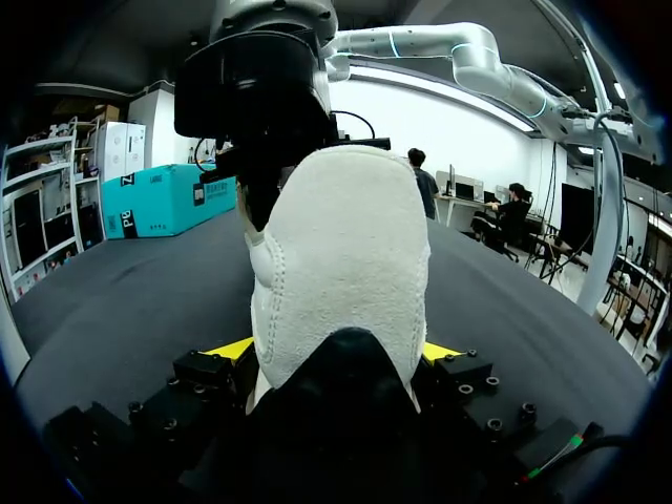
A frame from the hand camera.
Query: Depth of the surface at 421,81 from the viewer?
Result: 230cm.
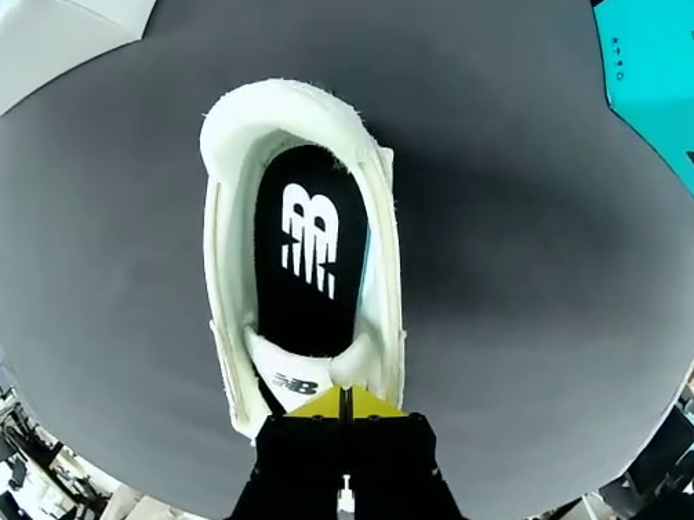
Query: Depth of the surface at 142,308 from the viewer?
Result: 20cm.
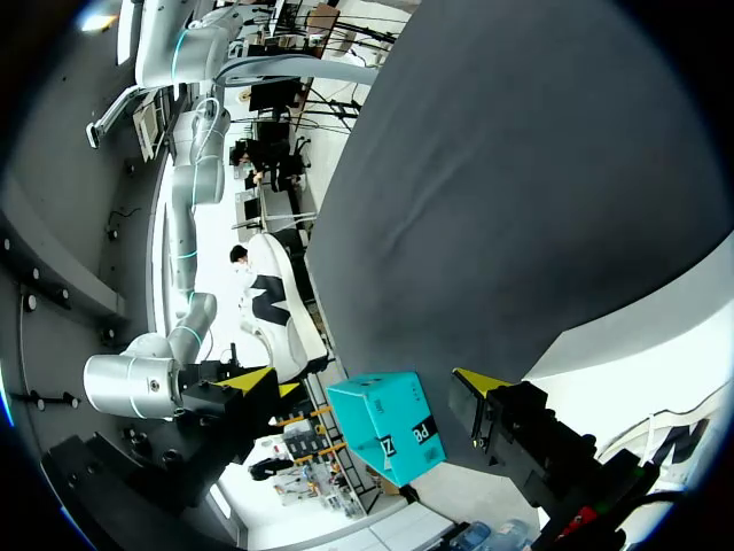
Query: Depth of the surface at 432,380 from the viewer?
Result: 53cm.
